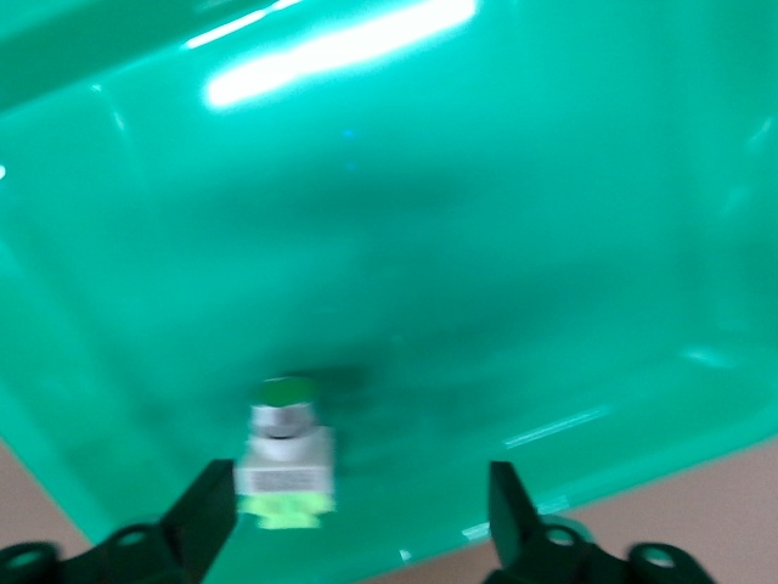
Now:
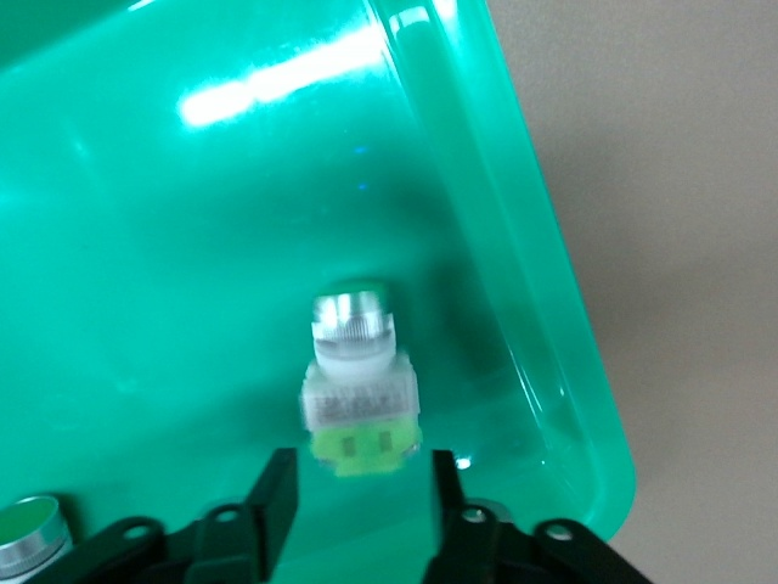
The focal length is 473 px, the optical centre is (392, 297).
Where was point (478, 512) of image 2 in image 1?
on the gripper
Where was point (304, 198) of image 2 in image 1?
[575, 105]
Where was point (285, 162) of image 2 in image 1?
[566, 70]
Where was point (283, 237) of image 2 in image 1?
[550, 140]
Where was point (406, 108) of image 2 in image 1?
[678, 29]
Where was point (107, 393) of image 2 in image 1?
[362, 279]
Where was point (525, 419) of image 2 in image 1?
[713, 319]
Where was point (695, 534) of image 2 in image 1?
out of view
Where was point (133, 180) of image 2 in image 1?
[433, 77]
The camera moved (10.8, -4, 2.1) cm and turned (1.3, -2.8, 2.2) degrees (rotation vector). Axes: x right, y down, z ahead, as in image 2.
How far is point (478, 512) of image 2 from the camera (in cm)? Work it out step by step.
Same point in image 1: it moves with the camera, so can't triangulate
Estimated depth ≈ 11.6 cm
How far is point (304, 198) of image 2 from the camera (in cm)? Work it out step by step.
Same point in image 1: (575, 105)
Lens distortion: small
Without the rotation = (575, 105) rotated by (-1.3, 2.8, -2.2) degrees = (593, 106)
Shift in x = 593 - 304 = 289 px
Pixels from centre = 593 - 392 = 201 px
Depth = (focal length * move right - pixels from centre * move ahead) / shift = (473 * 10.8 - 201 * 2.1) / 289 = (5108.4 - 422.1) / 289 = 4686.3 / 289 = 16.2 cm
